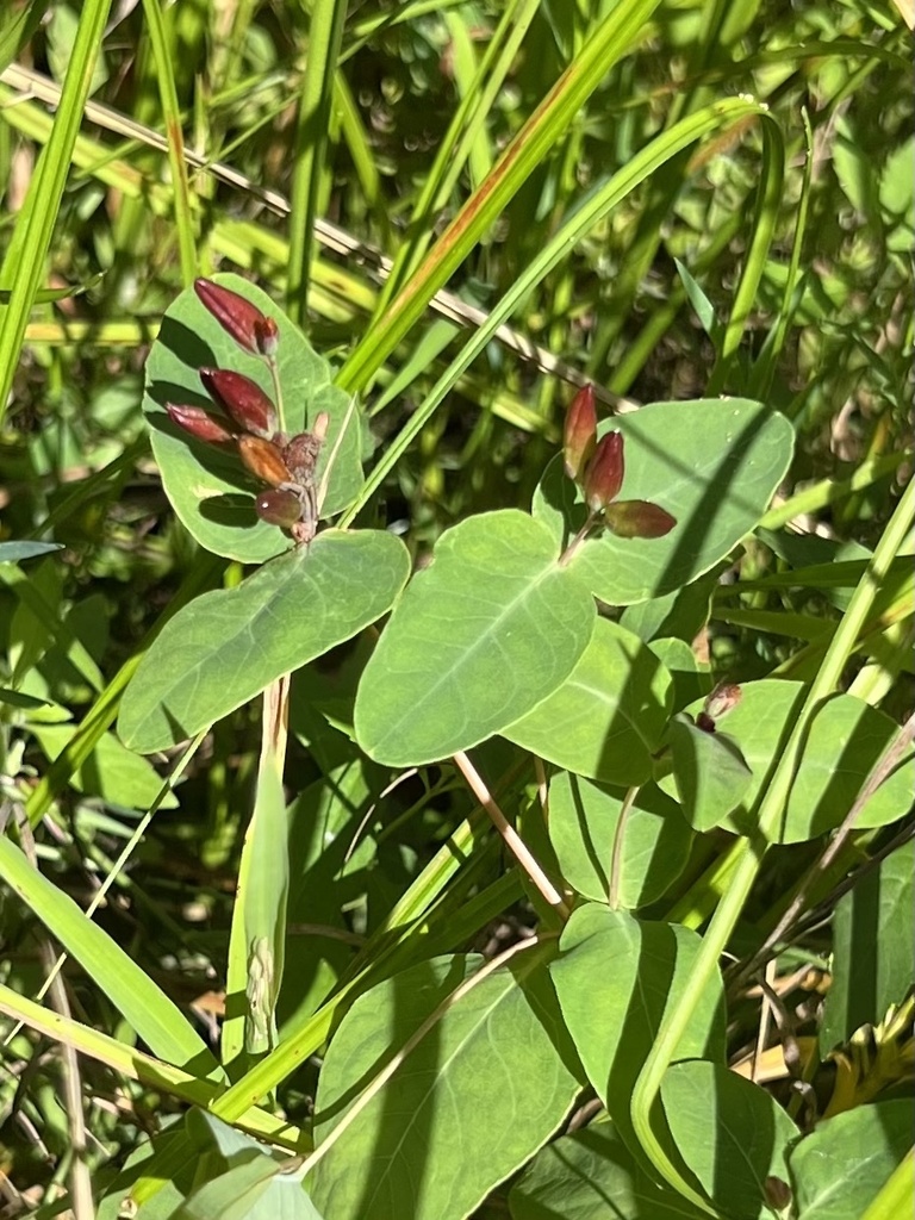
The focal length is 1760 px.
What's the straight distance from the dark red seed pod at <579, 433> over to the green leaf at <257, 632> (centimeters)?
4.0
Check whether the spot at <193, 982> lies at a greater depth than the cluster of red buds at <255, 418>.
yes
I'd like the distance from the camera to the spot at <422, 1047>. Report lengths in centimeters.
18.3
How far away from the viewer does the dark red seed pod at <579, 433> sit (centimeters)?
18.8
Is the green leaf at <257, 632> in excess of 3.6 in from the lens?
yes
